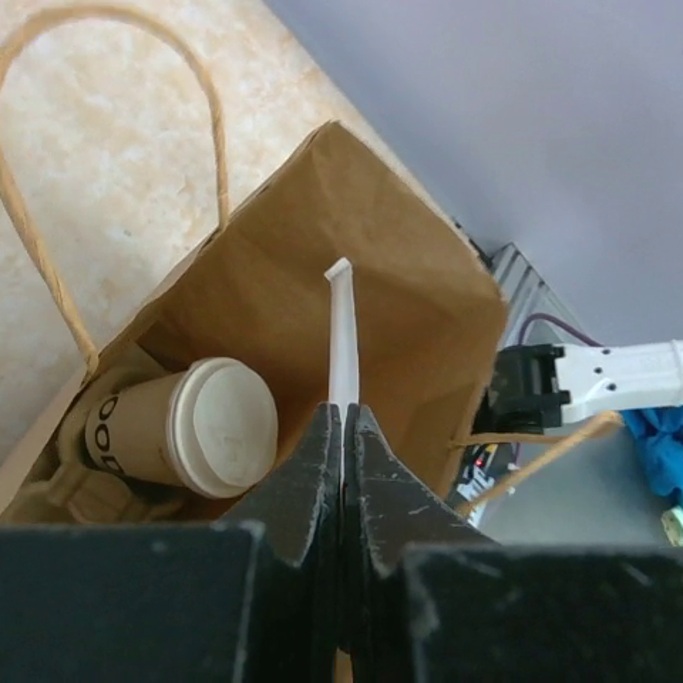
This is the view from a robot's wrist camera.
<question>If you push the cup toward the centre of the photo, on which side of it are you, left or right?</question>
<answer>Left.</answer>
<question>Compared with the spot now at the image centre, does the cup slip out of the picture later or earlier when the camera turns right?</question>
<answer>Earlier.</answer>
